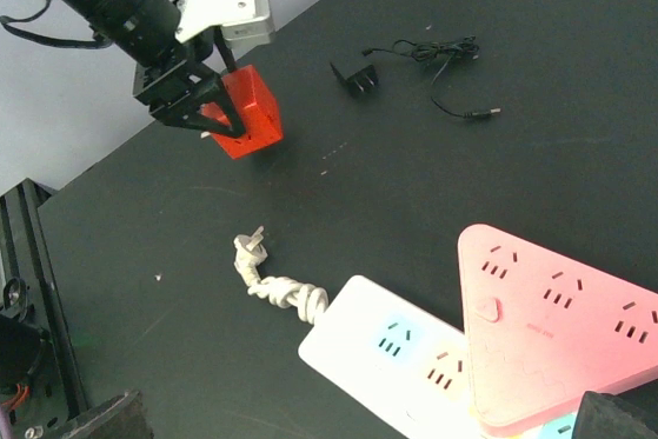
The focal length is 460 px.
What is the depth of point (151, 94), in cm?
37.8
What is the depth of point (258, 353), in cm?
38.9
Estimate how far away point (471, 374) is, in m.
0.267
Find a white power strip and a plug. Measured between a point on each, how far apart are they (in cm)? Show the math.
White power strip: at (394, 357), depth: about 31.8 cm
Plug: at (356, 73), depth: about 49.3 cm
Difference across the image: about 26.8 cm
Depth difference = 49.3 - 31.8 = 17.5 cm
Straight-line distance = sqrt(difference across the image^2 + depth difference^2) = sqrt(26.8^2 + 17.5^2) = 32.0 cm
